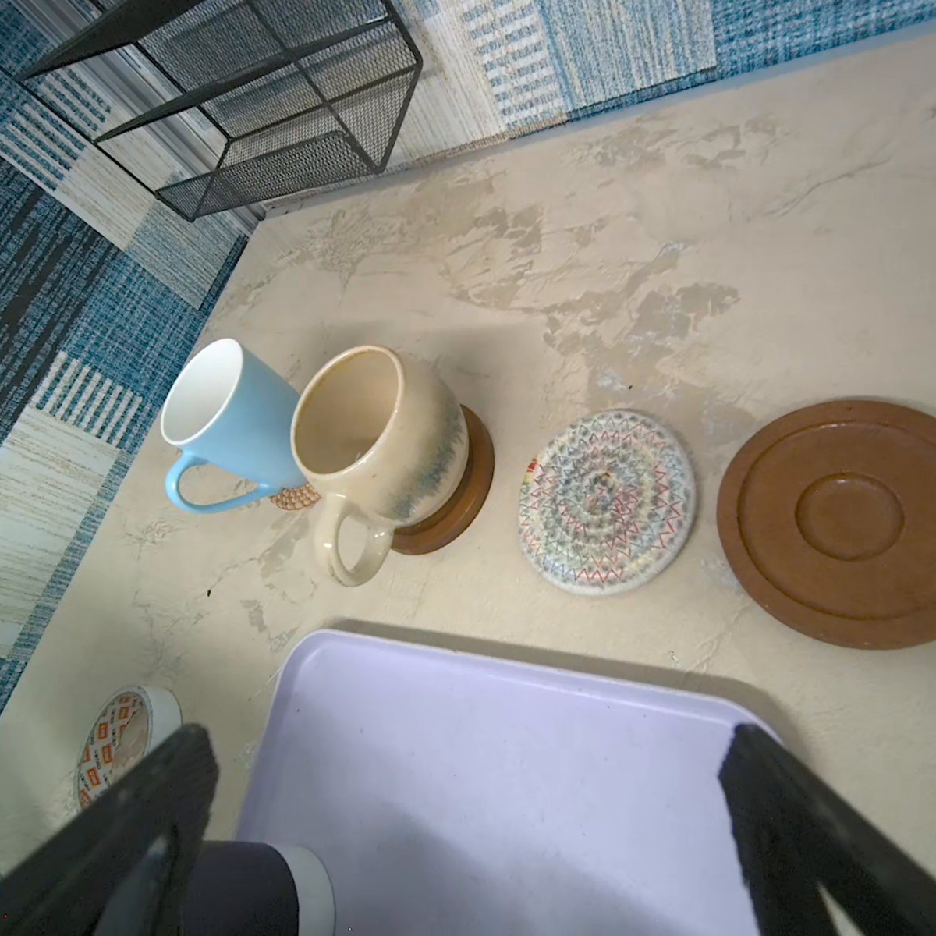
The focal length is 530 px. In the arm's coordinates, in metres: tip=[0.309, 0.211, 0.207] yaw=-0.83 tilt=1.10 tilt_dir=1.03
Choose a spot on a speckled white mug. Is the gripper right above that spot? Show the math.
Speckled white mug: pixel (391, 434)
Going straight down, the gripper lands at: (680, 796)
Gap right in the picture: about -0.103 m
Gap up in the picture: about 0.158 m
Picture right, in the arm's axes = (cos(yaw), sin(yaw)) = (cos(-0.83), sin(-0.83)) = (0.675, -0.738)
Picture up, in the arm's axes = (-sin(yaw), cos(yaw)) = (0.738, 0.675)
Move = gap right * picture right + gap up * picture up = -0.103 * (0.675, -0.738) + 0.158 * (0.738, 0.675) = (0.047, 0.183) m
Goal = tip + move = (0.309, 0.211) + (0.047, 0.183) = (0.356, 0.394) m
Length of the move = sqrt(0.047^2 + 0.183^2) = 0.189 m
Lined up (within 0.02 m)? 0.189 >= 0.02, so no
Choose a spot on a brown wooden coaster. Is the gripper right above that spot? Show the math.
Brown wooden coaster: pixel (864, 505)
Going straight down, the gripper lands at: (680, 796)
Gap right in the picture: about 0.105 m
Gap up in the picture: about 0.107 m
Picture right, in the arm's axes = (cos(yaw), sin(yaw)) = (cos(-0.83), sin(-0.83)) = (0.675, -0.738)
Picture up, in the arm's axes = (-sin(yaw), cos(yaw)) = (0.738, 0.675)
Move = gap right * picture right + gap up * picture up = 0.105 * (0.675, -0.738) + 0.107 * (0.738, 0.675) = (0.150, -0.005) m
Goal = tip + move = (0.309, 0.211) + (0.150, -0.005) = (0.459, 0.206) m
Length of the move = sqrt(0.150^2 + (-0.005)^2) = 0.150 m
Lined up (within 0.02 m)? 0.150 >= 0.02, so no
